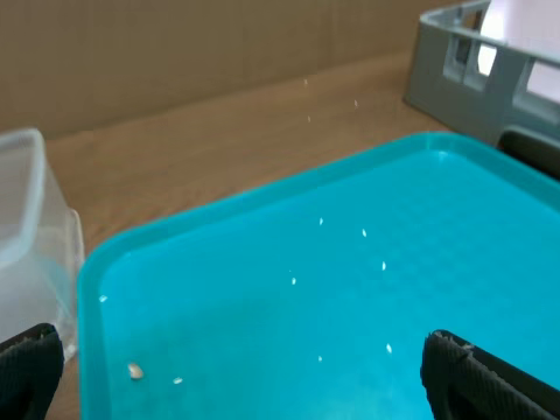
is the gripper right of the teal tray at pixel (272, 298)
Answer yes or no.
No
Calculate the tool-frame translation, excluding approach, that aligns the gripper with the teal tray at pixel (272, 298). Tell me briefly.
The gripper should go 22 millimetres right and 117 millimetres down.
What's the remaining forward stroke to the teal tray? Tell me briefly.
It's 162 millimetres.
